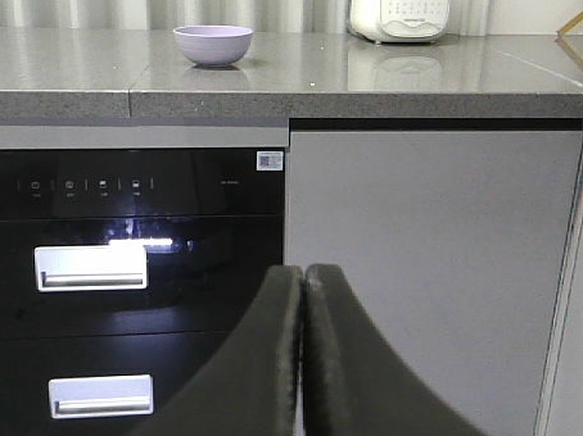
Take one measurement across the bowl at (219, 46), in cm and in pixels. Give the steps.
Actual size ≈ 11.1 cm
Opposite edges: (177, 46), (248, 46)
Apparent size = 248 − 177 = 71 px
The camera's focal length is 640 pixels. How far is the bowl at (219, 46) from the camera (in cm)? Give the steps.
Distance = focal length × actual size / apparent size = 640 × 11.1 / 71 = 100.1 cm
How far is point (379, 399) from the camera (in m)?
0.075
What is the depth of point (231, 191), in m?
0.933
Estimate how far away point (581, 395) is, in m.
1.027
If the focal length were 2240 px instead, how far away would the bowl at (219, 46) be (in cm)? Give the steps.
Distance = focal length × actual size / apparent size = 2240 × 11.1 / 71 = 350.2 cm
